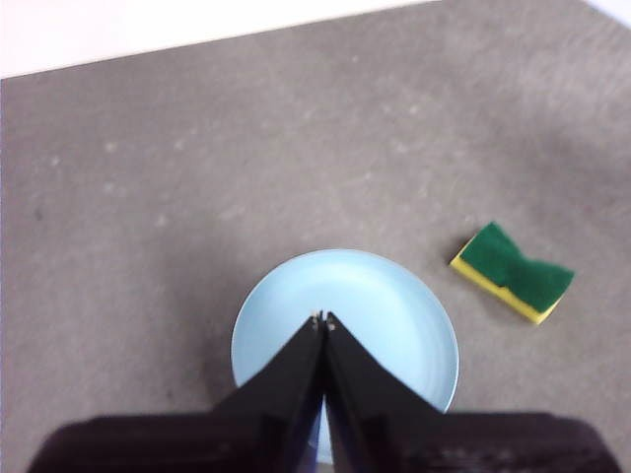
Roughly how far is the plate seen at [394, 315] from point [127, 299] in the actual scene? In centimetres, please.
Looks like 26 centimeters.
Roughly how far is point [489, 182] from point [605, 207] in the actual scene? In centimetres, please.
Looks like 15 centimeters.
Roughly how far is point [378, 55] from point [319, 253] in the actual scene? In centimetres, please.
Looks like 44 centimeters.
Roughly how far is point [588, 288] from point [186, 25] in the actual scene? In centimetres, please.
Looks like 67 centimeters.
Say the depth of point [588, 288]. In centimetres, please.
I'd estimate 49 centimeters.
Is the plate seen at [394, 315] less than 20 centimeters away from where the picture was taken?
no
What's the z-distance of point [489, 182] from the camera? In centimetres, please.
About 58 centimeters.
